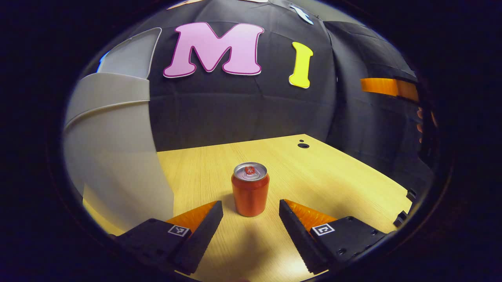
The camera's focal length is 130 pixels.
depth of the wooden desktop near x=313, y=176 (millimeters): 360
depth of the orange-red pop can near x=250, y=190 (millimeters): 190
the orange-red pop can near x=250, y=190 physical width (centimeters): 6.1
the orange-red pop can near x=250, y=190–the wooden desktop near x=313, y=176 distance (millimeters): 268
